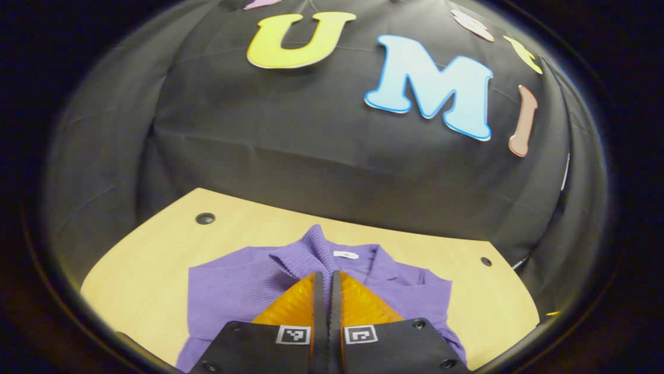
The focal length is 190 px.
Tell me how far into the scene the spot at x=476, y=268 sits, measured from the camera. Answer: Approximately 0.412 metres.
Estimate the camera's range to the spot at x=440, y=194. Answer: 0.529 metres.
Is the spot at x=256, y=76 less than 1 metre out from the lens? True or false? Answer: true
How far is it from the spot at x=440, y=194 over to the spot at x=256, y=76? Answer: That's roughly 0.733 metres.
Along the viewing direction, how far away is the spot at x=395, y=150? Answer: The camera is 0.491 metres from the spot at x=395, y=150.
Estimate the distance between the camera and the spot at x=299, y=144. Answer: That's 0.525 metres.
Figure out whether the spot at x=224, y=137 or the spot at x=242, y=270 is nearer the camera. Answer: The spot at x=242, y=270 is closer.
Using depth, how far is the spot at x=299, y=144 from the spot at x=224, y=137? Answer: roughly 0.279 metres
